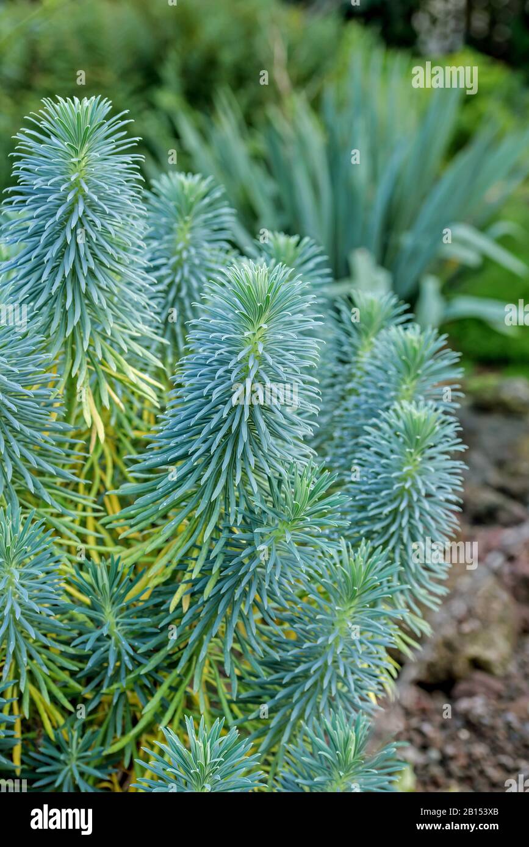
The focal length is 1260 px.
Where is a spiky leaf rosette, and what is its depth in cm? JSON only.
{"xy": [232, 410], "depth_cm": 83.4}
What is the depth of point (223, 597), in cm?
87.7
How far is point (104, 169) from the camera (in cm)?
87.5
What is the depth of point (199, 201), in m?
1.049
